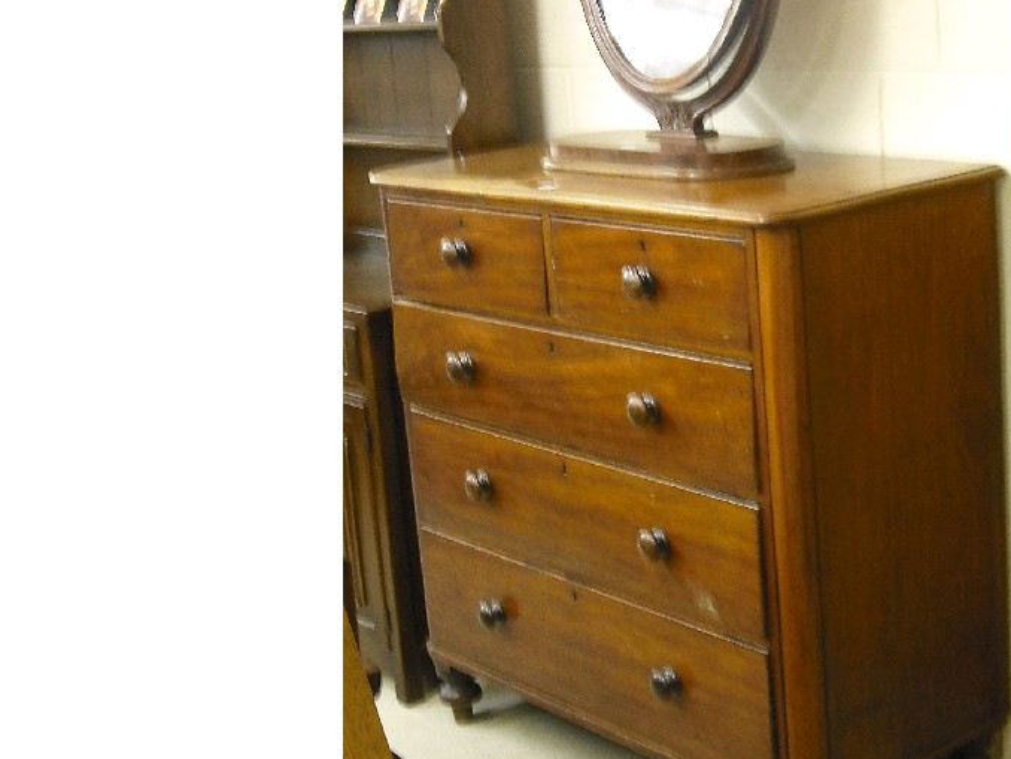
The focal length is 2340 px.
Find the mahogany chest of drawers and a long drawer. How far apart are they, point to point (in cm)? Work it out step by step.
Mahogany chest of drawers: at (713, 464), depth ≈ 427.2 cm
Long drawer: at (585, 394), depth ≈ 450.2 cm
Difference in the image plane ≈ 27.4 cm
Depth difference = 450.2 − 427.2 = 23.0 cm
Straight-line distance = √(difference in the image plane² + depth difference²) = √(27.4² + 23.0²) = 35.8 cm
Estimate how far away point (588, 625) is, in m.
4.652
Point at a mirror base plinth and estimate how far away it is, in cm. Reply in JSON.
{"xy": [667, 155], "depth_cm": 450.6}
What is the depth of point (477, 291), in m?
4.713
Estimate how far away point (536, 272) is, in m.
4.546
